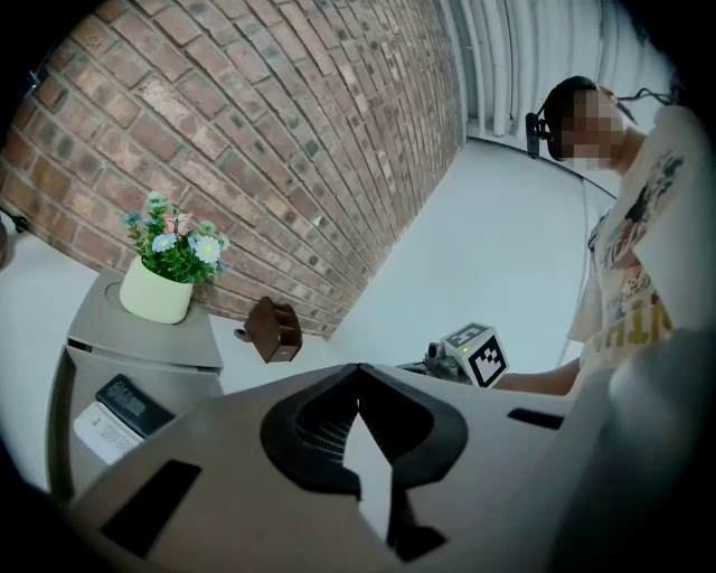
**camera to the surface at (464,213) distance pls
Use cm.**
89.5 centimeters

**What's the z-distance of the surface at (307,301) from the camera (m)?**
0.655 meters

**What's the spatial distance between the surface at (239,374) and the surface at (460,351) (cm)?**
40.0 centimeters

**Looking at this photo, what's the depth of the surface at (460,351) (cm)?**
17.3 centimeters

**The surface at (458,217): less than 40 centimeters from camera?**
No

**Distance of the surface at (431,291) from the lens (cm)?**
82.9 centimeters

